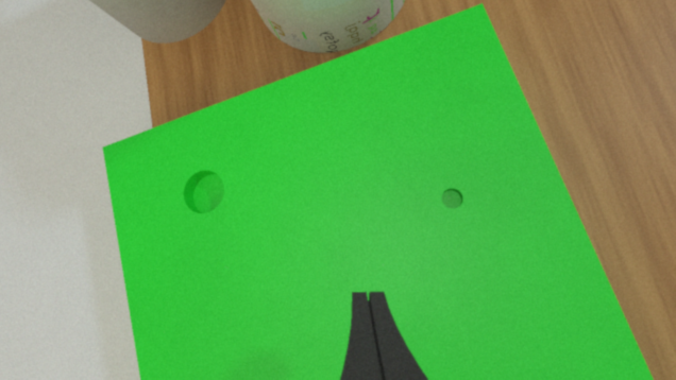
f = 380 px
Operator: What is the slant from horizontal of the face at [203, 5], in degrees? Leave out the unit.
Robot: 87
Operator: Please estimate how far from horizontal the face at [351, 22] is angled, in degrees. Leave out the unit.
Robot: 90
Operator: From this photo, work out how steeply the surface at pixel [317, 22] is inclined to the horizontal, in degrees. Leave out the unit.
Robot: 90
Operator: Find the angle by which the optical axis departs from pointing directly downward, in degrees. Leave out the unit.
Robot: 14
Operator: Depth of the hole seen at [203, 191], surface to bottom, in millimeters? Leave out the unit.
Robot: 7
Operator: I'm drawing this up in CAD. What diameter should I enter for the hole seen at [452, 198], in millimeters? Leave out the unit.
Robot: 7
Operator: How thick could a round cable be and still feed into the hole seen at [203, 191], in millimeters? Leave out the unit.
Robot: 17
